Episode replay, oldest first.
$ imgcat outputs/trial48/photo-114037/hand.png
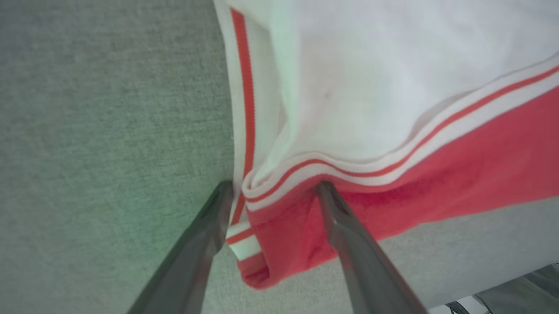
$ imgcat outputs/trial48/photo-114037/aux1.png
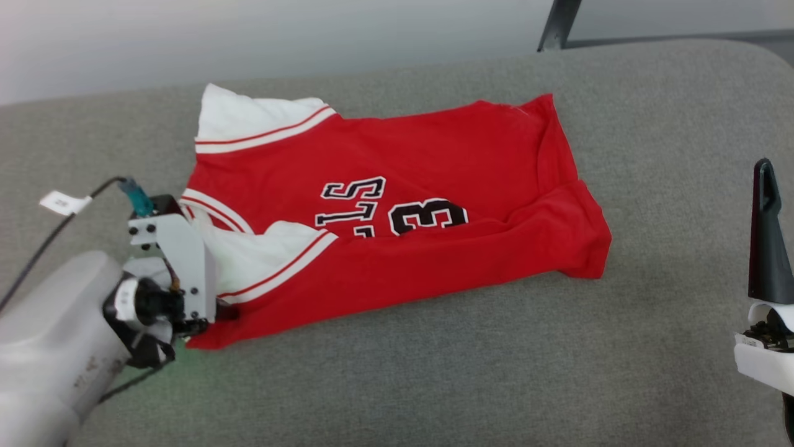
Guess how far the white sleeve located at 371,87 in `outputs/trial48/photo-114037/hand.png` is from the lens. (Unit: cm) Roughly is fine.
9 centimeters

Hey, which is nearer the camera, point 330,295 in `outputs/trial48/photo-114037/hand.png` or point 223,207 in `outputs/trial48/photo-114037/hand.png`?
point 223,207 in `outputs/trial48/photo-114037/hand.png`

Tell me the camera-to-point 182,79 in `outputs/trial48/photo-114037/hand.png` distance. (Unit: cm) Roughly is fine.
8 centimeters

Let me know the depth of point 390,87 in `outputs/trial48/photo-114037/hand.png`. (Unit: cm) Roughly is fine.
9 centimeters

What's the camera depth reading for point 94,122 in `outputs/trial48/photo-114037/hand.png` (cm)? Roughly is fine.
8 centimeters

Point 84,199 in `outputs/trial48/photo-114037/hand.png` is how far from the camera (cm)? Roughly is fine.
9 centimeters

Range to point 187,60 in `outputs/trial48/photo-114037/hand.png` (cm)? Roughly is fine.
8 centimeters

